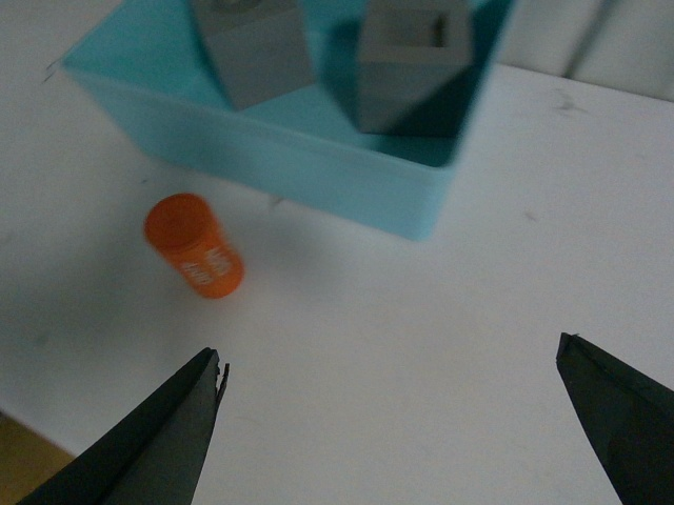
1. 7cm wide hole, the orange cylinder pass or not
[A] Yes [B] No
A
2. What distance separates the orange cylinder from the camera?
[A] 70.2cm [B] 26.8cm [C] 43.4cm [D] 113.4cm
B
